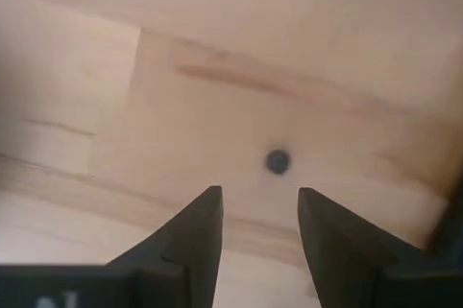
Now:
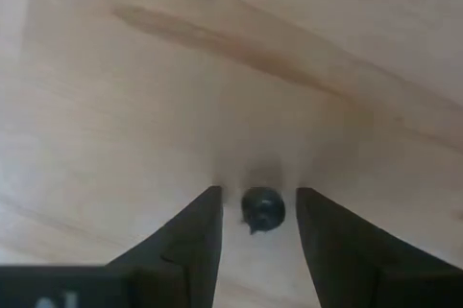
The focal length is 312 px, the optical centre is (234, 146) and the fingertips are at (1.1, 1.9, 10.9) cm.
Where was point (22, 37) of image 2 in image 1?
[129, 88]
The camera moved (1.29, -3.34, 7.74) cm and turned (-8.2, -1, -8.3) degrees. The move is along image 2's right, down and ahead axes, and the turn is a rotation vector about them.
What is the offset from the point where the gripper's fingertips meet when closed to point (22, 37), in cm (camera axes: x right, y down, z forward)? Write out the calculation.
Same point in image 1: (129, 88)
Lens distortion: small
Corrected for the turn = (129, 88) rotated by (8.2, 1, 8.3) degrees = (144, 26)
Parallax in x = 144 - 22 = 122 px
Pixels from centre = 144 - 234 = -90 px
Depth = (focal length · move right - pixels from centre · move ahead) / parallax = (312 · 1.29 - (-90) · 7.74) / 122 = (402.48 - (-696.6)) / 122 = 1099.08 / 122 = 9.0 cm
Right of the camera = (x - centre x) · depth / focal length = (22 - 234) · 9.0 / 312 = -6.1 cm
Down from the camera = (y - centre y) · depth / focal length = (37 - 146) · 9.0 / 312 = -3.1 cm
Offset = (right, down, depth) - fingertips = (-6.1, -3.1, 9.0) - (1.1, 1.9, 10.9) = (-7.2, -5.0, -1.9) cm
Between the fingers? no
